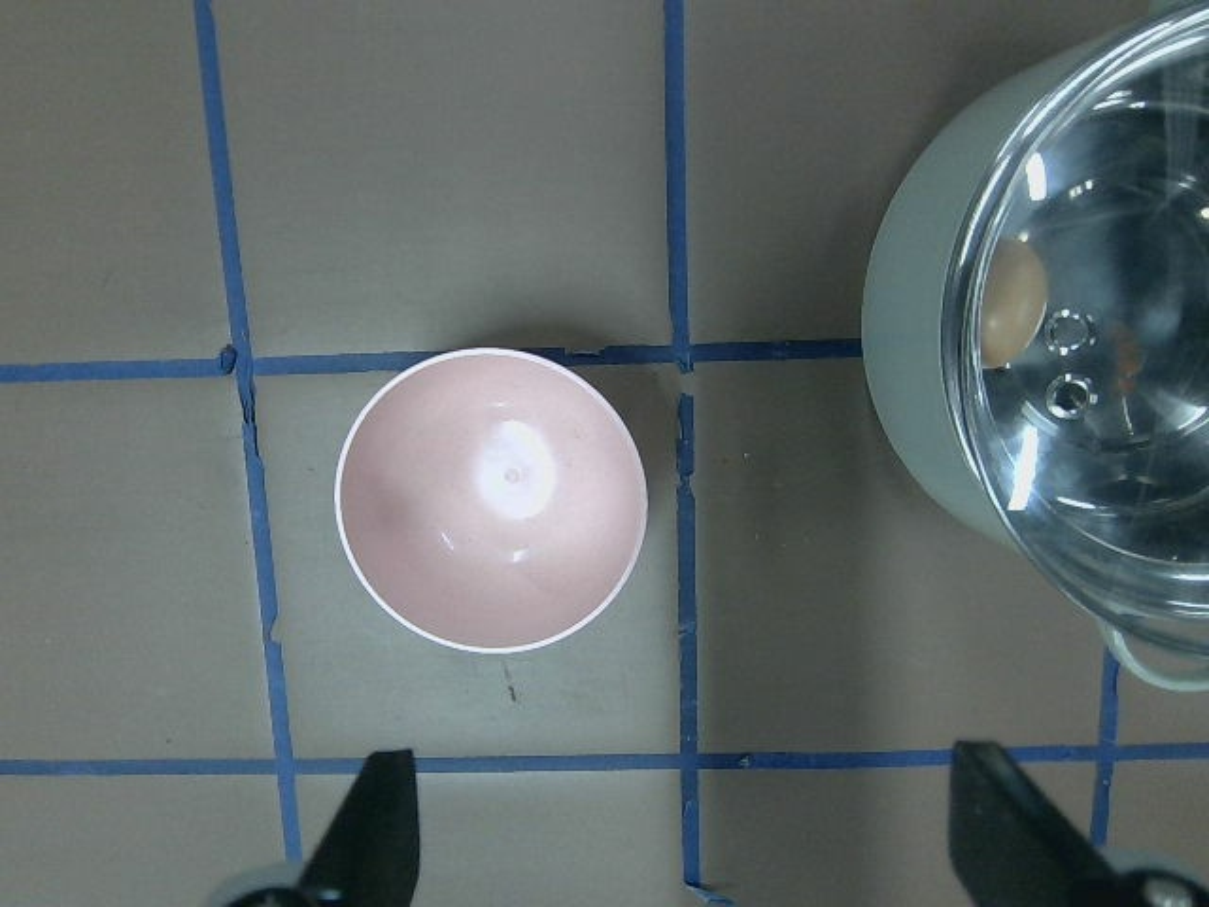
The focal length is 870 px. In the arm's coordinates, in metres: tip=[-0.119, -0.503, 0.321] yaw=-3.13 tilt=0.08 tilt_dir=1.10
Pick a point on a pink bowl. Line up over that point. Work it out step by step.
Pink bowl: pixel (493, 482)
Going straight down, the gripper lands at: (653, 460)
Gap right in the picture ≈ -0.086 m
Gap up in the picture ≈ -0.010 m
Picture right, in the arm's axes = (cos(yaw), sin(yaw)) = (cos(-3.13), sin(-3.13)) = (-1.000, -0.012)
Picture up, in the arm's axes = (-sin(yaw), cos(yaw)) = (0.012, -1.000)
Move = gap right · picture right + gap up · picture up = -0.086 · (-1.000, -0.012) + (-0.010) · (0.012, -1.000) = (0.086, 0.011) m
New position = tip + move = (-0.119, -0.503) + (0.086, 0.011) = (-0.033, -0.492) m
Distance to move = √(0.086² + 0.011²) = 0.087 m
Already lined up (within 0.02 m)? 0.087 ≥ 0.02, so no
